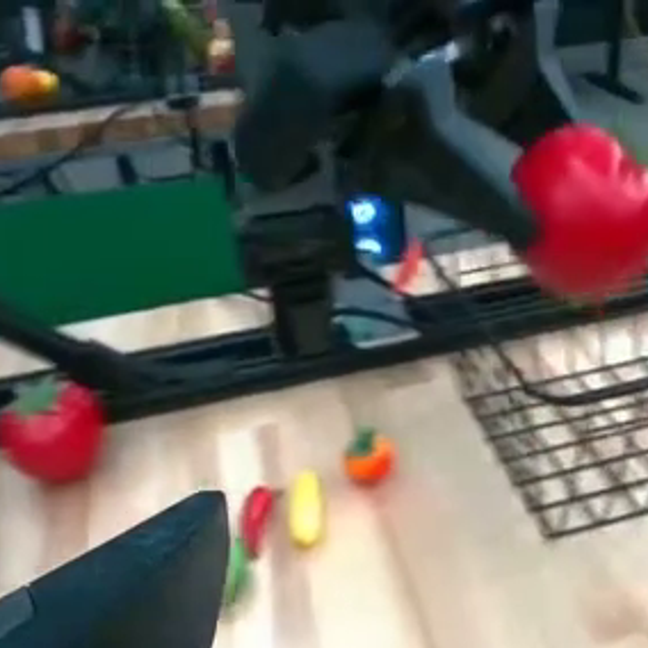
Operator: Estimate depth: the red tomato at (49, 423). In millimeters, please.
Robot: 484 millimeters
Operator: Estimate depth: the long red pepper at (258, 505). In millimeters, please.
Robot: 466 millimeters
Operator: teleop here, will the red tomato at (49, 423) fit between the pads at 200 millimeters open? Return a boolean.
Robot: true
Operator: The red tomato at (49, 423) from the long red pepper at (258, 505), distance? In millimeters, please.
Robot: 152 millimeters
